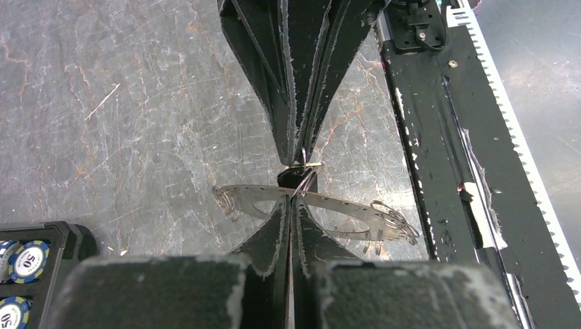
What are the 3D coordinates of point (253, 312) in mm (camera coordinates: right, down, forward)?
(-6, 22, 45)

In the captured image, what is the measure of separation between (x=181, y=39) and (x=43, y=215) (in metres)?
0.30

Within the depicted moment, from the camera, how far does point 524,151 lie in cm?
32.7

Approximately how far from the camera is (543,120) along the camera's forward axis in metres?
0.34

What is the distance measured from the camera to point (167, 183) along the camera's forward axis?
358 millimetres

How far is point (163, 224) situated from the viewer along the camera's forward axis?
0.34m

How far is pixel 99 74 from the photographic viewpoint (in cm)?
43.2

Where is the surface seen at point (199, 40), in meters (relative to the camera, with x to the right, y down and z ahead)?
(-0.141, -0.186, 0.437)

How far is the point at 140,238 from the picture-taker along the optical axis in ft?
1.10

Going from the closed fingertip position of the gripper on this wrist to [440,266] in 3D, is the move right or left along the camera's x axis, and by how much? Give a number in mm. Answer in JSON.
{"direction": "right", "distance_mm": 18}

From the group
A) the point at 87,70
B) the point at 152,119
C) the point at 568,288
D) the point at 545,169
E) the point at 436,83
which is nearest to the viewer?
the point at 568,288

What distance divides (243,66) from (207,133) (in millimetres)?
248

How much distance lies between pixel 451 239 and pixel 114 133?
0.43 meters

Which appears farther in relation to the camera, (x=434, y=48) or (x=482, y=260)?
(x=434, y=48)

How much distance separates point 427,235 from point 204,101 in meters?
0.32

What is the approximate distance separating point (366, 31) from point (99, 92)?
440 mm

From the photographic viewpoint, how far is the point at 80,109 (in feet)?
1.35

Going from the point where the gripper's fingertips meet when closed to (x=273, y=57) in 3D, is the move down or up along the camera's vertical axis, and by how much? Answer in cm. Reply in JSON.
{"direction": "up", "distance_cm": 6.4}

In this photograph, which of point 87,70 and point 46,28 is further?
point 46,28

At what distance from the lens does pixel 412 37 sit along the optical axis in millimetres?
392

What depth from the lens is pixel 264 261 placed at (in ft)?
0.25

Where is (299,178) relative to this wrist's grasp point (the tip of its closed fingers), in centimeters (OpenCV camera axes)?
(0.4, -1.2, 0.0)

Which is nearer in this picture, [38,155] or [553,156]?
[553,156]

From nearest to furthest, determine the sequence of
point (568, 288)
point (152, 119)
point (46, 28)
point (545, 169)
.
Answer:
1. point (568, 288)
2. point (545, 169)
3. point (152, 119)
4. point (46, 28)

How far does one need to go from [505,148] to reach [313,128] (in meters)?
0.30

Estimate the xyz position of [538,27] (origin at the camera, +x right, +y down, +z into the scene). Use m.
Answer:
(0.319, -0.181, 0.384)

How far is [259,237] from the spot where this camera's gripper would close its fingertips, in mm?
54
